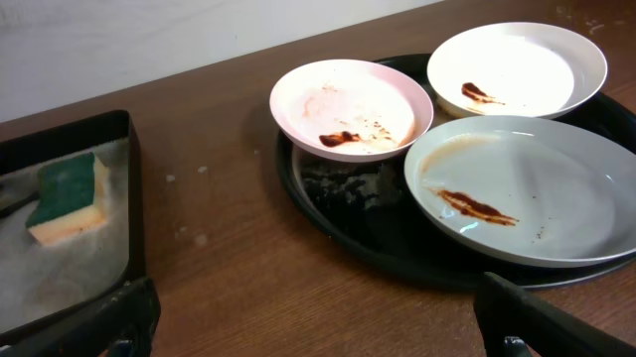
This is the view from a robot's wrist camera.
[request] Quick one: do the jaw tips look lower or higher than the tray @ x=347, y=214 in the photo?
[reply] Lower
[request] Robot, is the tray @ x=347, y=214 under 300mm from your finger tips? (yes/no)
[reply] Yes
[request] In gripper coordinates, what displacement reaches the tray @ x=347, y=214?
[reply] Right by 26mm, then down by 84mm, then forward by 176mm
